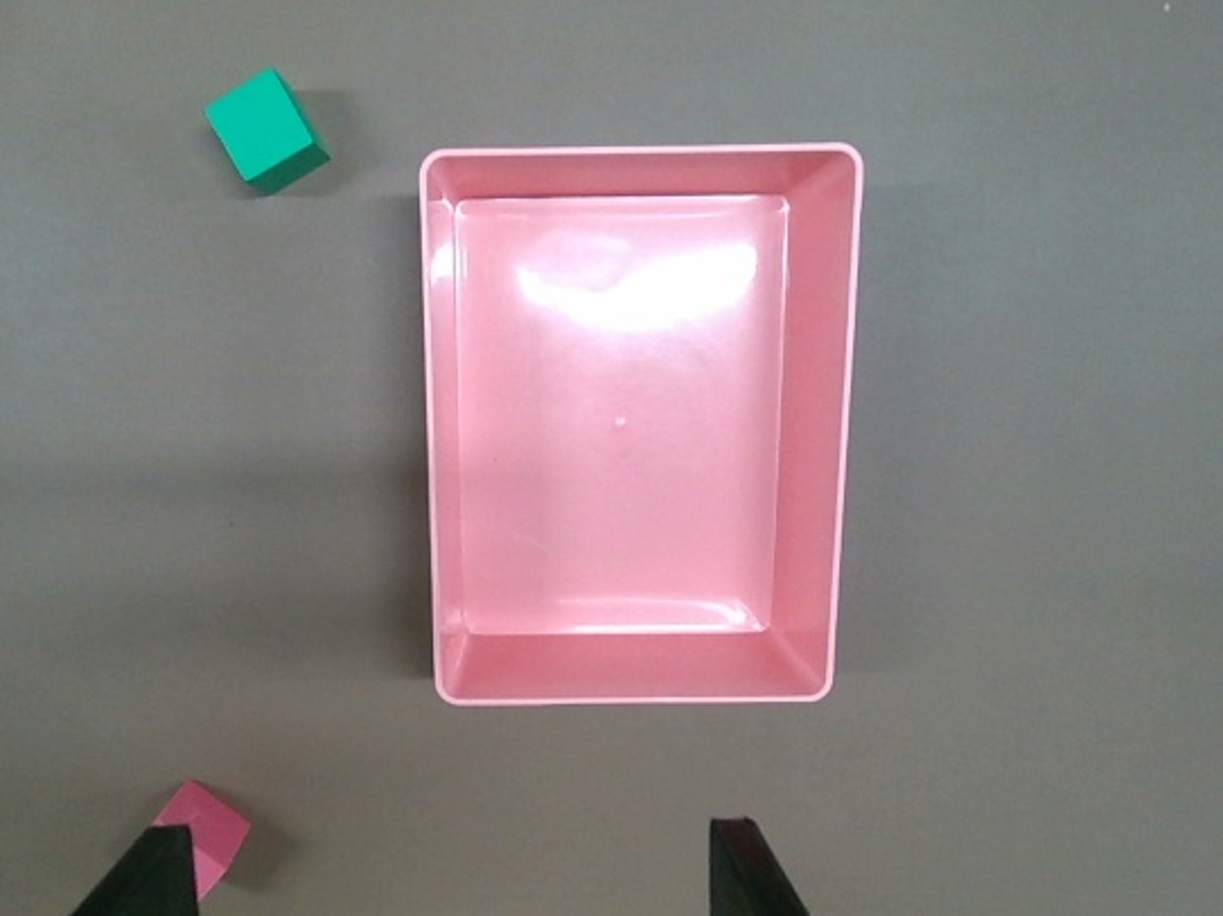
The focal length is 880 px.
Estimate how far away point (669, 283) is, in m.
0.574
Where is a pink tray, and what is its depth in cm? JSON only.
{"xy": [637, 307], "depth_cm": 57.8}
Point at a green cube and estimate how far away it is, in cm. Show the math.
Position in the image: (262, 127)
Opposite edges: (231, 155), (302, 112)
Span in pixels = √((302 - 231)² + (155 - 112)²) = 83 px
Real span ≈ 5.0 cm
Distance from the camera = focal length × real span / span in pixels = 880 × 5.0 / 83 = 53.0 cm
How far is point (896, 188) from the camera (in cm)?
55.8
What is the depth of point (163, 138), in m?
0.564
